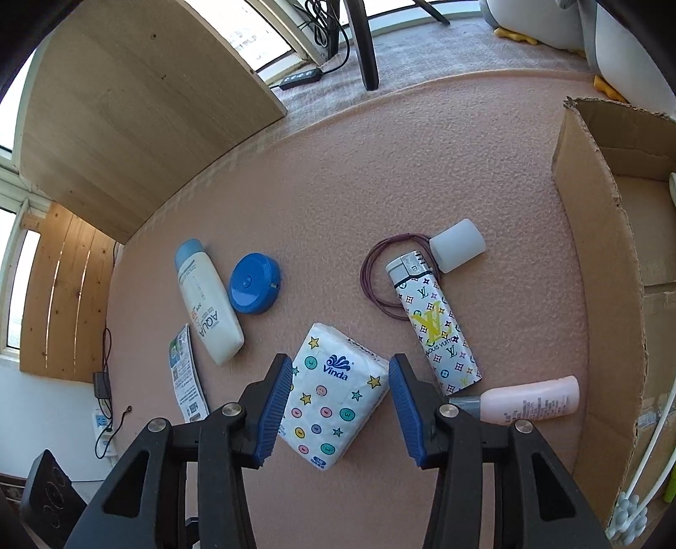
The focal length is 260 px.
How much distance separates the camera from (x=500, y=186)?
133 millimetres

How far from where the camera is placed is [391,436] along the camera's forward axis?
0.136m

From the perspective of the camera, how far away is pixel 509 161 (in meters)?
0.131

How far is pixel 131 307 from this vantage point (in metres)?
0.373

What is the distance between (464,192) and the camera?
0.144m

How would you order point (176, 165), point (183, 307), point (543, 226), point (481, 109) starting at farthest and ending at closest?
1. point (176, 165)
2. point (183, 307)
3. point (481, 109)
4. point (543, 226)

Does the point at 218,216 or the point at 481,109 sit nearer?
the point at 481,109

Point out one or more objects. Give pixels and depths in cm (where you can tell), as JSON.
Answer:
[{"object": "pink bottle", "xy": [528, 399], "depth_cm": 9.1}, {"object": "patterned lighter", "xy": [435, 325], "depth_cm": 12.9}, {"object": "Vinda tissue pack", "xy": [334, 401], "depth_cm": 12.8}, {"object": "cardboard box", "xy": [600, 270]}, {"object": "AQUA sunscreen bottle", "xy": [207, 300], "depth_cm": 20.2}, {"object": "white cap", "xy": [456, 245], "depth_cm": 13.0}]

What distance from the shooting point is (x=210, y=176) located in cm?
30.7

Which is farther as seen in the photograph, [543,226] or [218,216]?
[218,216]

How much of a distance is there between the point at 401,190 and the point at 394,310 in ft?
0.270

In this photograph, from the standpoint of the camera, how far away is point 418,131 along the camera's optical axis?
0.551 feet

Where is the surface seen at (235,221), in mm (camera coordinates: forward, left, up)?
(245, 106, 73)

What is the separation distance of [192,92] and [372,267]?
30.0 centimetres

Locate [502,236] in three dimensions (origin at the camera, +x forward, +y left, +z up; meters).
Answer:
(0.129, -0.095, 0.033)

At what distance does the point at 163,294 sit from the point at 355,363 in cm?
30.6

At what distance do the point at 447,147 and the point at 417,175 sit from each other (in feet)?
0.110

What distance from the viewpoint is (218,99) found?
0.221 meters
